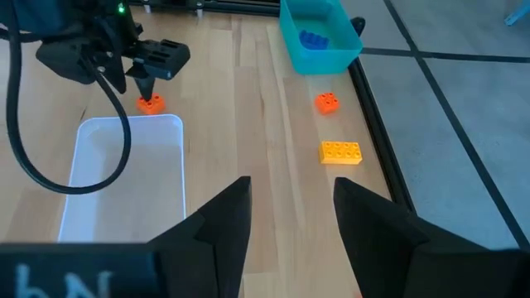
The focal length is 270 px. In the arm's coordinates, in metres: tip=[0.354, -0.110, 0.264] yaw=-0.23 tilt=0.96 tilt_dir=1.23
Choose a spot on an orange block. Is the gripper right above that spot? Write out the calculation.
Orange block: pixel (326, 102)
Where the gripper would land: (239, 285)
Offset right in the picture ≈ 0.138 m
Offset up in the picture ≈ 0.300 m
Picture right, in the arm's axes = (cos(yaw), sin(yaw)) = (cos(-0.23), sin(-0.23)) = (0.974, -0.228)
Picture up, in the arm's axes = (-sin(yaw), cos(yaw)) = (0.228, 0.974)
Move = offset right * picture right + offset up * picture up = 0.138 * (0.974, -0.228) + 0.300 * (0.228, 0.974) = (0.203, 0.261) m
Target = tip + move = (0.354, -0.110) + (0.203, 0.261) = (0.557, 0.151) m
Length of the move = sqrt(0.203^2 + 0.261^2) = 0.331 m
Lined up (within 0.02 m)? 0.331 >= 0.02, so no
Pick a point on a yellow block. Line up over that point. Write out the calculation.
Yellow block: pixel (337, 152)
Where the gripper would land: (239, 285)
Offset right in the picture ≈ 0.145 m
Offset up in the picture ≈ 0.194 m
Picture right, in the arm's axes = (cos(yaw), sin(yaw)) = (cos(-0.23), sin(-0.23)) = (0.974, -0.228)
Picture up, in the arm's axes = (-sin(yaw), cos(yaw)) = (0.228, 0.974)
Move = offset right * picture right + offset up * picture up = 0.145 * (0.974, -0.228) + 0.194 * (0.228, 0.974) = (0.185, 0.156) m
Target = tip + move = (0.354, -0.110) + (0.185, 0.156) = (0.539, 0.046) m
Length of the move = sqrt(0.185^2 + 0.156^2) = 0.242 m
Lined up to begin with (within 0.02 m)? 0.242 >= 0.02, so no
